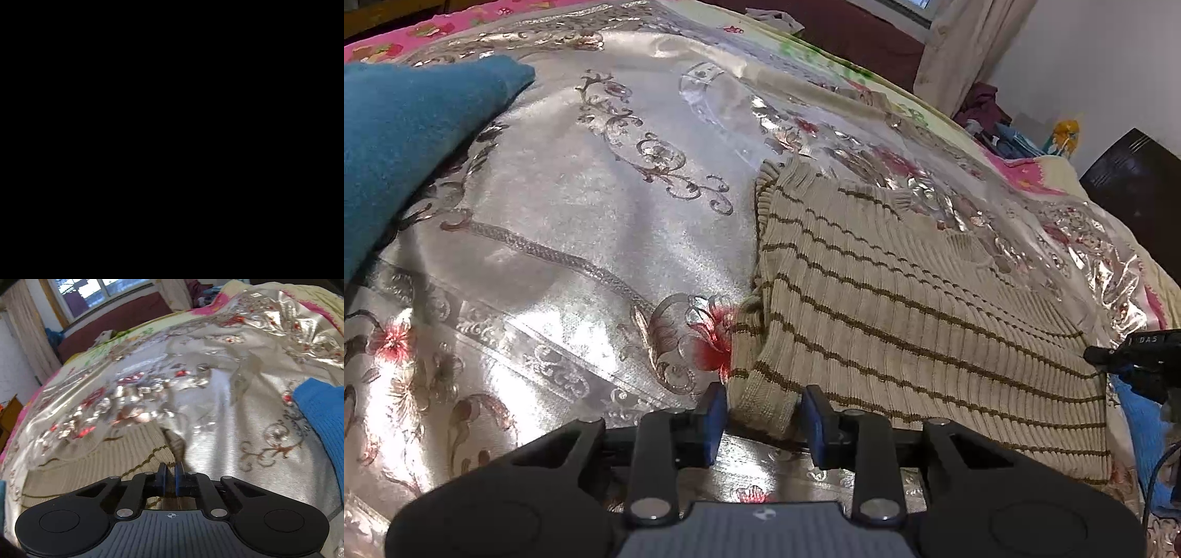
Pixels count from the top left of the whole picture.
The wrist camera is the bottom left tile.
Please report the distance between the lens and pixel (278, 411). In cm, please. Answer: 19.8 cm
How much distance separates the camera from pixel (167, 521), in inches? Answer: 2.1 in
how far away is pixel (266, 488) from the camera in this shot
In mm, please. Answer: 141 mm
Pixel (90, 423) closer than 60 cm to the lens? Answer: Yes
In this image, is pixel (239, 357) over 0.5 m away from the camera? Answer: No
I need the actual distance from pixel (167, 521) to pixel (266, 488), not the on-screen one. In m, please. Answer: 0.139 m
